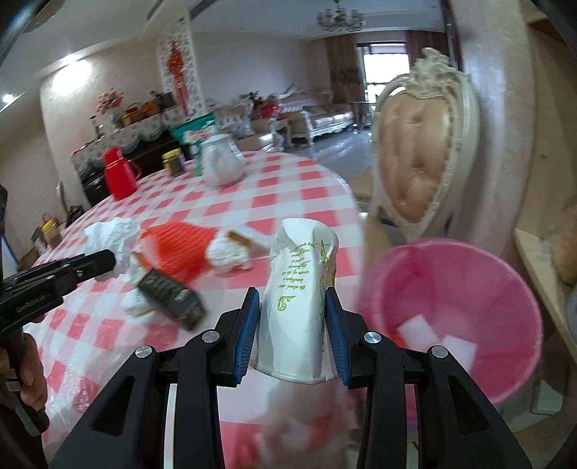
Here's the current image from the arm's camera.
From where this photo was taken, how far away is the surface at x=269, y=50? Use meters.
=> About 3.483 meters from the camera.
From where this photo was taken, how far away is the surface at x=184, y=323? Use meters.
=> About 0.225 meters from the camera.
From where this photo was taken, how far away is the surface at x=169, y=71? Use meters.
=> About 2.094 meters from the camera.
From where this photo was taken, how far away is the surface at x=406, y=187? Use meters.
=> About 0.564 meters from the camera.
